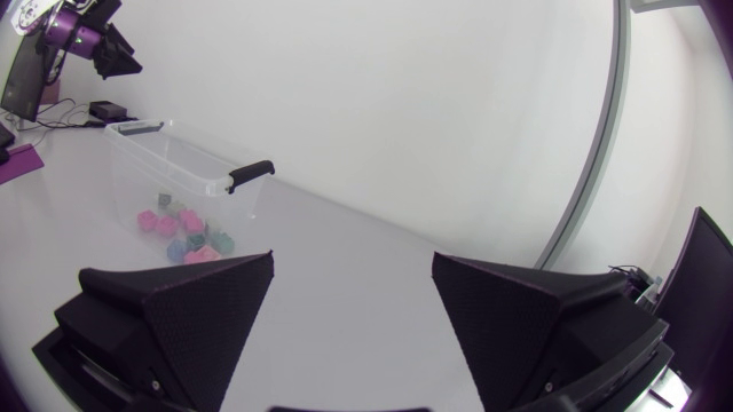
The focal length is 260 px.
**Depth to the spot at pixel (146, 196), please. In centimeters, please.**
28.4

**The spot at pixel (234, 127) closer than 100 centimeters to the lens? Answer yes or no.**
Yes

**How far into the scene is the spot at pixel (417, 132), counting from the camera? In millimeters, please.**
741

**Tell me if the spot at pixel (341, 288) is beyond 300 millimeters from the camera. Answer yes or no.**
Yes

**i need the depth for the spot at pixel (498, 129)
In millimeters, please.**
707

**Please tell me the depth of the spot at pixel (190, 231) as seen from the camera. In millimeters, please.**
290

